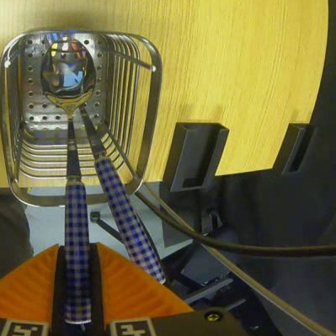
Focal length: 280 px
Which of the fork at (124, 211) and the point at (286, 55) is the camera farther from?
the point at (286, 55)
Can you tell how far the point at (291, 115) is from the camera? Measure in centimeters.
32.7 cm
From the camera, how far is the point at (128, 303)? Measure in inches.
3.4 in
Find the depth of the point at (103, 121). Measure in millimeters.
231 mm
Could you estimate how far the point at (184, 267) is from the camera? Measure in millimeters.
793 mm
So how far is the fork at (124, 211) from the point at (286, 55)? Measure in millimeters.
267 mm
